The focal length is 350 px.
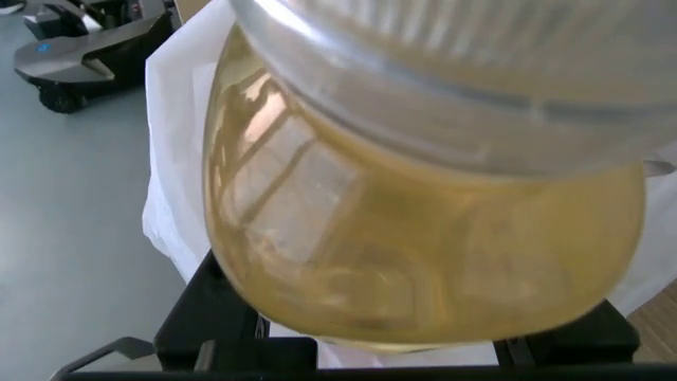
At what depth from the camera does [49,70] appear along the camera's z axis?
4.247 feet

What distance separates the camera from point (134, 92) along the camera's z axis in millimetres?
1499

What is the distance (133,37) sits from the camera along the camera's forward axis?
1376 mm
